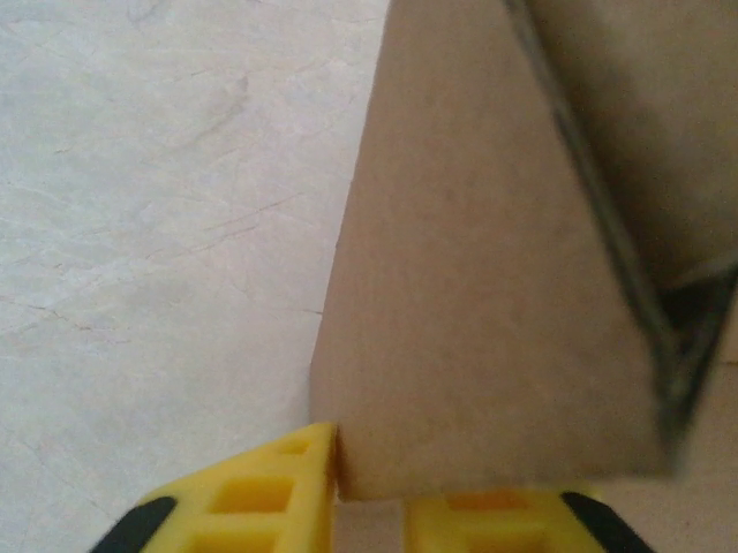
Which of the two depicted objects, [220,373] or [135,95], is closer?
[220,373]

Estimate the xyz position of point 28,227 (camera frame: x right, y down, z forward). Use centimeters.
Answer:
(-13.5, -2.0, 18.1)

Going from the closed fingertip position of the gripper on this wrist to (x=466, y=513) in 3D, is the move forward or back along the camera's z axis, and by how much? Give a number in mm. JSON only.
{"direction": "back", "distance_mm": 33}

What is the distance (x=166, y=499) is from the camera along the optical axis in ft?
0.206

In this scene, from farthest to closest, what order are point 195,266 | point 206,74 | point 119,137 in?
1. point 206,74
2. point 119,137
3. point 195,266

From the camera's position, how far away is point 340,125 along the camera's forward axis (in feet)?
0.778

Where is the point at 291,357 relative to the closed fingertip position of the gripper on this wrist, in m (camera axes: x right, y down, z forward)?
(-0.029, -0.004, 0.085)

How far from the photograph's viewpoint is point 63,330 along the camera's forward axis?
166 millimetres

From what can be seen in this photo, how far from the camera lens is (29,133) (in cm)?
20.0

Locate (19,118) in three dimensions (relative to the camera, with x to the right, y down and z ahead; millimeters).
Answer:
(-155, -72, 203)

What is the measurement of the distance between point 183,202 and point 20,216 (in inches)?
2.50

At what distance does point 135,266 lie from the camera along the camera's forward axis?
7.16 inches

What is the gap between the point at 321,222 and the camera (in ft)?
0.681

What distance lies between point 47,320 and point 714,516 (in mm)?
268

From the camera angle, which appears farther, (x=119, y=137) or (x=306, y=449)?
(x=119, y=137)

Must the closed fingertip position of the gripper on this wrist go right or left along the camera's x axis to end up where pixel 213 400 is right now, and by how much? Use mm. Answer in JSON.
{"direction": "left", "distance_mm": 55}

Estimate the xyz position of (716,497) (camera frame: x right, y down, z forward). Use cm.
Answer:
(14.4, 8.9, 18.2)

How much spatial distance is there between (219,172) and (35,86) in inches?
3.84

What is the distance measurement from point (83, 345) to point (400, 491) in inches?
5.72

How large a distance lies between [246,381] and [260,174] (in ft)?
0.322

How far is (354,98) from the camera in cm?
24.8

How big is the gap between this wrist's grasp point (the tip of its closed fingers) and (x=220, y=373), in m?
0.094

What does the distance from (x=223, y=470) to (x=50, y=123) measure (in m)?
0.206

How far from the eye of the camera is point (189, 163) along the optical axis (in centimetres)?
20.9

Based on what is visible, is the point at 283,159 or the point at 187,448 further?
the point at 283,159

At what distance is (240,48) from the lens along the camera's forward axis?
0.249m

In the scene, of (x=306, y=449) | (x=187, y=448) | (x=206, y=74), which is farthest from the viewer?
(x=206, y=74)
